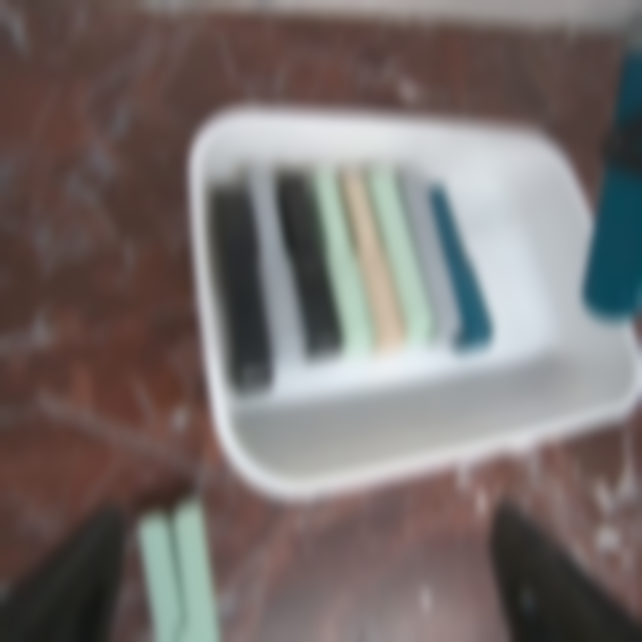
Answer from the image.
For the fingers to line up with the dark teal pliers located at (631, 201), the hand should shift 19 centimeters to the right.
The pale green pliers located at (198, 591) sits 20 centimeters from the gripper's fingertips.
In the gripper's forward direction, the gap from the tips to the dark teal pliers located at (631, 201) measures 17 centimeters.
